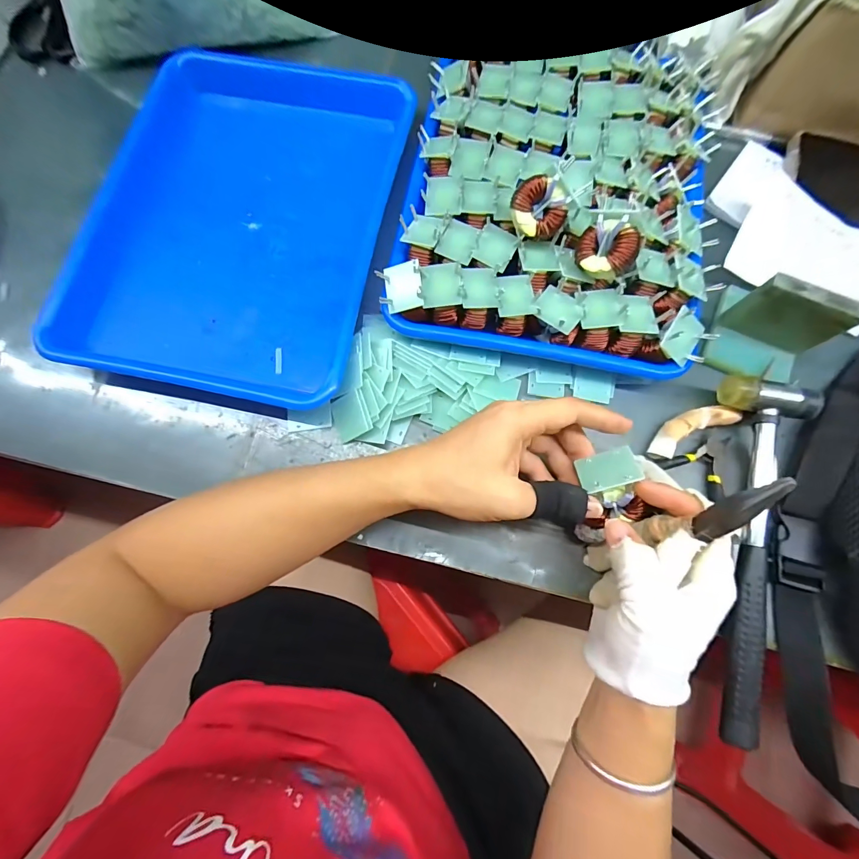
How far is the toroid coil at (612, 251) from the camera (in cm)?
27.8
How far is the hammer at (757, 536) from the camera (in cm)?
26.8
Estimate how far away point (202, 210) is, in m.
0.329
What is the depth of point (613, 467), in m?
0.241
